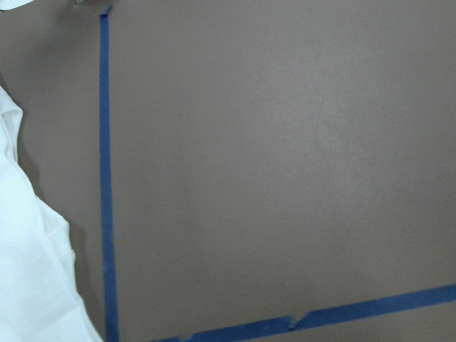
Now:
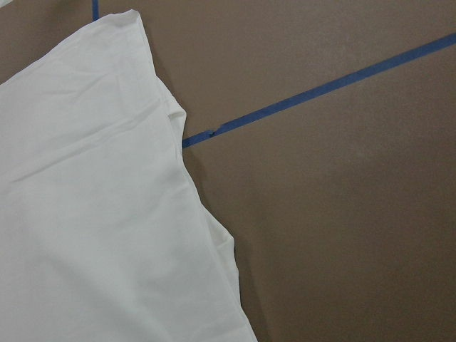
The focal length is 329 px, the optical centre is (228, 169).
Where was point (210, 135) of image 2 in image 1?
[292, 325]
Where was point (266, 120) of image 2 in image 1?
[382, 320]
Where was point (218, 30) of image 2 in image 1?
[297, 148]
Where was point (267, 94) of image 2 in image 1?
[381, 275]
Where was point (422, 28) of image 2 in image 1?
out of view
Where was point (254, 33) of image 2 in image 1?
[353, 167]
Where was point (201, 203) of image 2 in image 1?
out of view
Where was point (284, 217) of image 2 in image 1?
out of view
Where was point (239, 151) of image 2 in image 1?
out of view
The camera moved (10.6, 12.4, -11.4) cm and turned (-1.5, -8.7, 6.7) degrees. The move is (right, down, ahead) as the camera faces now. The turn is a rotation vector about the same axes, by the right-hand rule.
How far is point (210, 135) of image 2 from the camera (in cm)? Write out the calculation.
In image 1: (292, 325)
Lens distortion: small
With the camera's turn undone = (292, 325) rotated by (1.5, 8.7, -6.7) degrees = (363, 310)
Parallax in y = 310 − 135 = 175 px
Pixels from centre = 310 − 169 = 141 px
Depth = (focal length × move down − pixels from centre × move ahead) / parallax = (329 × 12.4 − 141 × (-11.4)) / 175 = (4079.6 − (-1607.4)) / 175 = 5687 / 175 = 32.5 cm
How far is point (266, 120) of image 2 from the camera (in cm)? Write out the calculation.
In image 1: (382, 320)
Lens distortion: small
With the camera's turn undone = (382, 320) rotated by (1.5, 8.7, -6.7) degrees = (464, 300)
Parallax in x = 464 − 266 = 198 px
Pixels from centre = 464 − 228 = 236 px
Depth = (focal length × move right − pixels from centre × move ahead) / parallax = (329 × 10.6 − 236 × (-11.4)) / 198 = (3487.4 − (-2690.4)) / 198 = 6177.8 / 198 = 31.2 cm
